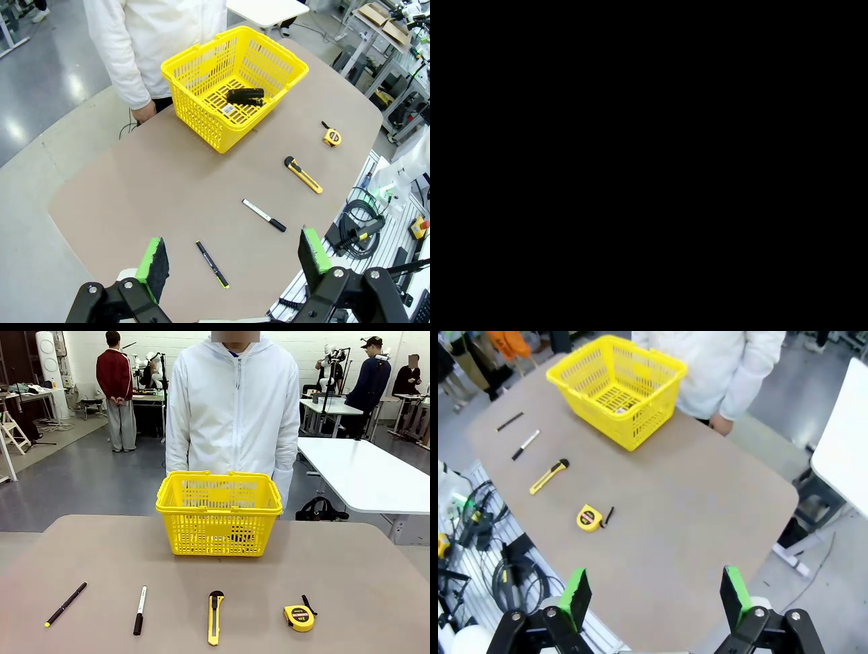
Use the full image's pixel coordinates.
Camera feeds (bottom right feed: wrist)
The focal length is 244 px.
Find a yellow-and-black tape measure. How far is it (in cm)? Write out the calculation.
Pixel: (591, 517)
Edge pixels: (578, 517), (608, 520)
Size in the image = √((608 − 578)² + (520 − 517)²) = 30 px
True size ≈ 7.7 cm
Distance = focal length × true size ÷ size in the image = 244 × 7.7 ÷ 30 = 62.6 cm
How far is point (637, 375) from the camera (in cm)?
71.4
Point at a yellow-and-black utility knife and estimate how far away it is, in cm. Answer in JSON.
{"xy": [548, 476], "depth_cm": 66.8}
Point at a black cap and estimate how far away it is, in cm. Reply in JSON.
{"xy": [527, 443], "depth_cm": 73.5}
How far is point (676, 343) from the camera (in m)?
0.634
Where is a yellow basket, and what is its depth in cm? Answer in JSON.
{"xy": [616, 387], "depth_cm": 80.8}
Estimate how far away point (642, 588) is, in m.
0.534
